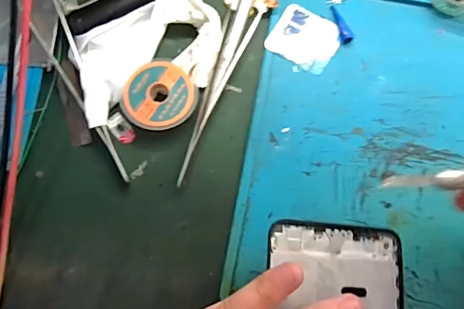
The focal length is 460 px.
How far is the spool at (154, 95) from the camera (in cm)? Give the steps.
Edges: (121, 95), (198, 95)
Real size ≈ 4.7 cm
Size in the image = 198 − 121 = 77 px
Depth = focal length × real size ÷ size in the image = 460 × 4.7 ÷ 77 = 28.1 cm
